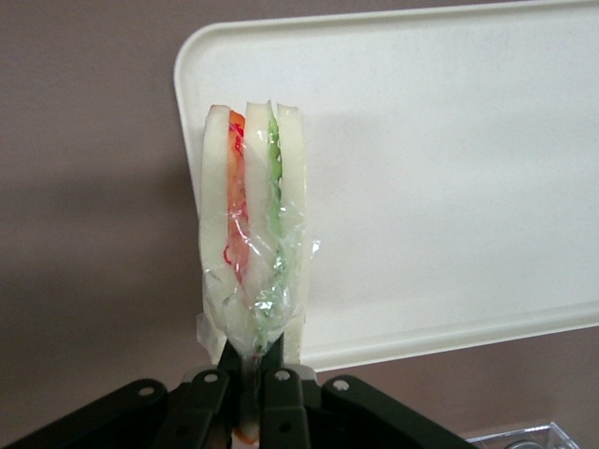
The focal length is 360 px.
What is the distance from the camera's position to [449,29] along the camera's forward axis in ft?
0.832

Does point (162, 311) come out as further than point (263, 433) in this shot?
Yes

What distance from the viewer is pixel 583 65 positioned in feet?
0.892

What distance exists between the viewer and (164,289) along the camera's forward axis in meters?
0.281

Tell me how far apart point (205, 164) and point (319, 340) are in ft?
0.660

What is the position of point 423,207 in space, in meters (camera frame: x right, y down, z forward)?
(0.097, -0.018, 0.288)

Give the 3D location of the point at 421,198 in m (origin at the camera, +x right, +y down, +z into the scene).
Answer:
(0.094, -0.024, 0.286)

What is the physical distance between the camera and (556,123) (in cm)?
28.2

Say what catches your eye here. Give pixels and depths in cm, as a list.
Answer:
- sandwich (254, 235): 15.5 cm

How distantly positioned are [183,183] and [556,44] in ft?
0.952

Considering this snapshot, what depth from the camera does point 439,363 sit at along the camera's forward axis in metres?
0.336

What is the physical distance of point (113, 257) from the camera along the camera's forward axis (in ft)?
0.882

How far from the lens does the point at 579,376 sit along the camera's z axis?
36.3cm

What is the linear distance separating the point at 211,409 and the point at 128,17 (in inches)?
9.41

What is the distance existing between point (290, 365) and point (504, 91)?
10.17 inches

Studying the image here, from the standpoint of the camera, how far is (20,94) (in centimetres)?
23.1

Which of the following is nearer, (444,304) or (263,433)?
(263,433)
